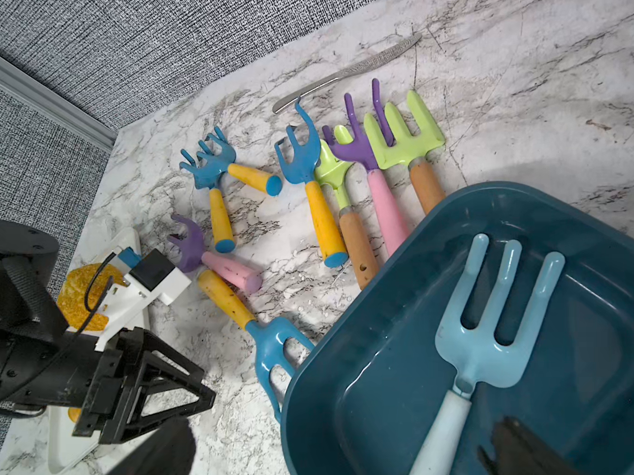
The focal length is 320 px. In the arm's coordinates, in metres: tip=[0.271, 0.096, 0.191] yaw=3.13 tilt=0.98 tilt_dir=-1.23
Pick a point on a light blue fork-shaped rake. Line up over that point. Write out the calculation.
Light blue fork-shaped rake: at (489, 363)
Going straight down, the gripper lands at: (447, 426)
Gap right in the picture ≈ 0.035 m
Gap up in the picture ≈ 0.040 m
Picture right, in the arm's axes = (cos(yaw), sin(yaw)) = (cos(3.13), sin(3.13)) = (-1.000, 0.012)
Picture up, in the arm's axes = (-sin(yaw), cos(yaw)) = (-0.012, -1.000)
Move = gap right · picture right + gap up · picture up = 0.035 · (-1.000, 0.012) + 0.040 · (-0.012, -1.000) = (-0.035, -0.040) m
Target = tip + move = (0.271, 0.096) + (-0.035, -0.040) = (0.236, 0.056) m
Distance to move = √((-0.035)² + (-0.040)²) = 0.053 m
Lined up to begin with (within 0.02 m)? 0.053 ≥ 0.02, so no
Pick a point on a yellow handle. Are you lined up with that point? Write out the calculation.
Yellow handle: at (216, 288)
Going straight down, the gripper lands at: (447, 426)
Gap right in the picture ≈ -0.256 m
Gap up in the picture ≈ 0.136 m
Picture right, in the arm's axes = (cos(yaw), sin(yaw)) = (cos(3.13), sin(3.13)) = (-1.000, 0.012)
Picture up, in the arm's axes = (-sin(yaw), cos(yaw)) = (-0.012, -1.000)
Move = gap right · picture right + gap up · picture up = -0.256 · (-1.000, 0.012) + 0.136 · (-0.012, -1.000) = (0.254, -0.139) m
Target = tip + move = (0.271, 0.096) + (0.254, -0.139) = (0.525, -0.043) m
Distance to move = √(0.254² + (-0.139)²) = 0.290 m
Lined up (within 0.02 m)? 0.290 ≥ 0.02, so no
